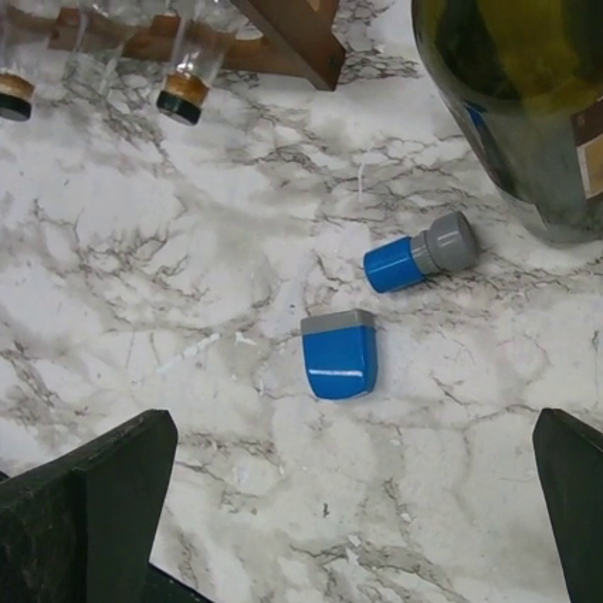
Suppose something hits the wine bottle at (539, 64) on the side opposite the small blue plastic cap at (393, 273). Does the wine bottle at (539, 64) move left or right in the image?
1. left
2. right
1
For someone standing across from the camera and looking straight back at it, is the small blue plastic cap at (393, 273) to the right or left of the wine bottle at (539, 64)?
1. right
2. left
1
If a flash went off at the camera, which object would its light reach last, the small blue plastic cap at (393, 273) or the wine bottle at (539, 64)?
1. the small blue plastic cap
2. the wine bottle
1
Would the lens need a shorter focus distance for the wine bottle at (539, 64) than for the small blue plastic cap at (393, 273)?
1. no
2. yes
2
